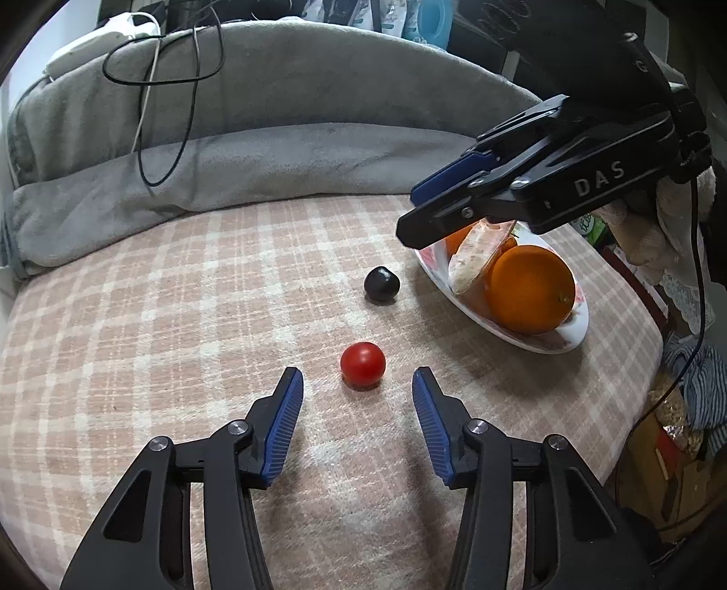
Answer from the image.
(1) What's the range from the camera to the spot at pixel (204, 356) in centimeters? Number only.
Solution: 14.8
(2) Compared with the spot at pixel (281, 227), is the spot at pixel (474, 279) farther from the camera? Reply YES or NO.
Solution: NO
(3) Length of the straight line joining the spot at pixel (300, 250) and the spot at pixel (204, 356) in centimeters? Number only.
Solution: 11.5
